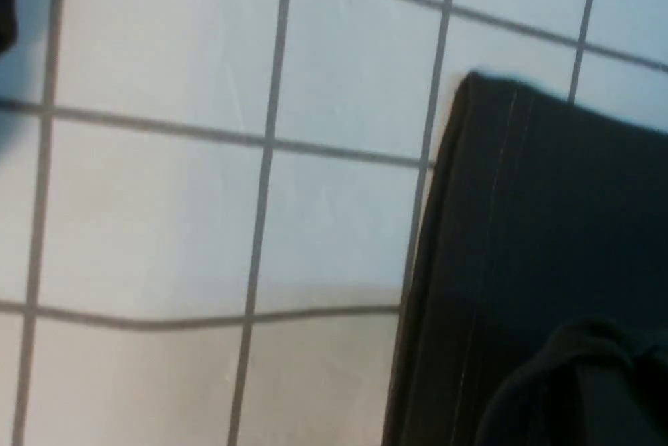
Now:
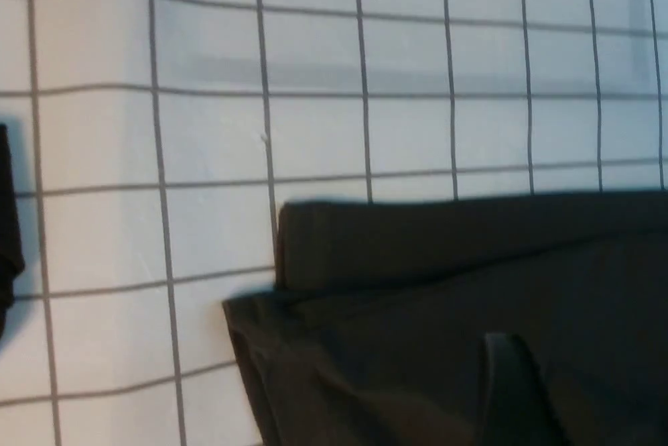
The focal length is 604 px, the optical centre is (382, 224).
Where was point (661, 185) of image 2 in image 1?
out of view
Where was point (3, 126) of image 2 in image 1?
out of view
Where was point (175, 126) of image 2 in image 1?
out of view
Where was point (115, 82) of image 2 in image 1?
out of view
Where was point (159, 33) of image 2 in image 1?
out of view
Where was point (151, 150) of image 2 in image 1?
out of view
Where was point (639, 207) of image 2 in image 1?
out of view
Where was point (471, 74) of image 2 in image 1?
out of view
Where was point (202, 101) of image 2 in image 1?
out of view
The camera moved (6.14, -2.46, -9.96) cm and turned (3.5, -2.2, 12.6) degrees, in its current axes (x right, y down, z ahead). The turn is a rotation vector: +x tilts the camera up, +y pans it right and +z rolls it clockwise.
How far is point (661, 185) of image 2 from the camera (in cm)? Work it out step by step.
Match in image 1: out of view, so can't triangulate
Depth by eye ≈ 36.2 cm
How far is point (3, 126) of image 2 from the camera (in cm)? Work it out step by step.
Match in image 1: out of view, so can't triangulate
Depth by eye ≈ 20.9 cm
